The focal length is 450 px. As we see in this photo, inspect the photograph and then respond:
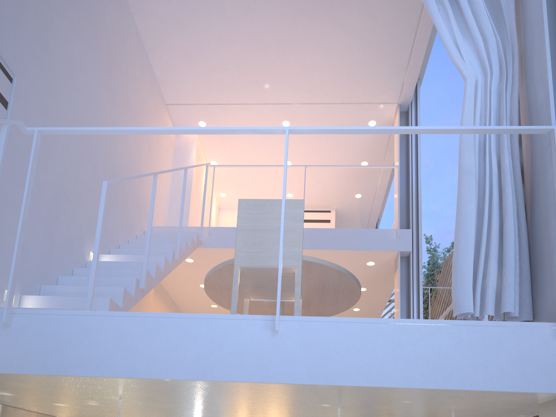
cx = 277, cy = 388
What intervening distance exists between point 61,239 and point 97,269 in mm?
194

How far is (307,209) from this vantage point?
462 cm

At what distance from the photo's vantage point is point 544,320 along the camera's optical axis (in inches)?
44.1

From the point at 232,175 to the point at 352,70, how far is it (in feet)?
4.86

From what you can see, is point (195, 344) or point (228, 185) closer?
point (195, 344)

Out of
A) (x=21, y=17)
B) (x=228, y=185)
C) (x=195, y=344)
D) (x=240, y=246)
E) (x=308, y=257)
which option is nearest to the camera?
(x=195, y=344)

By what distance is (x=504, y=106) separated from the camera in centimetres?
125

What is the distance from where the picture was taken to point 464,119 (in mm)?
1251

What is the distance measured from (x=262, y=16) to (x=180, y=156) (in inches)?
47.6

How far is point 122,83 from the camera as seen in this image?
2627 millimetres

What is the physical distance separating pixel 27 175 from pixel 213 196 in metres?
3.50

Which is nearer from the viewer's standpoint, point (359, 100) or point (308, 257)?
point (308, 257)

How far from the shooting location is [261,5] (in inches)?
104

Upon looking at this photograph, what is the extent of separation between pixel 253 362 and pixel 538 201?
86 cm

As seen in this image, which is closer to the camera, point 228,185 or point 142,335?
point 142,335

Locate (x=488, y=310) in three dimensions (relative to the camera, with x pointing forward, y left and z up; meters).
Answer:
(1.15, -0.54, 0.20)

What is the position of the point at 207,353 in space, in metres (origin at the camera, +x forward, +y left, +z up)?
(1.06, 0.17, 0.08)

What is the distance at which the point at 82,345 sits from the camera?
1080 millimetres

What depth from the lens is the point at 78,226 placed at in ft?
7.20

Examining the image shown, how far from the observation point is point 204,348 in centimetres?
106

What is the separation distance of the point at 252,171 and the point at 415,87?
1.54 meters

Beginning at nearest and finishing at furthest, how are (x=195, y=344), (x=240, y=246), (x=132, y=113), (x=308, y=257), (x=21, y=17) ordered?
(x=195, y=344)
(x=240, y=246)
(x=308, y=257)
(x=21, y=17)
(x=132, y=113)

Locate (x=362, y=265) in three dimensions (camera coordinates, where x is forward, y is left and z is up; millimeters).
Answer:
(3284, -625, 903)
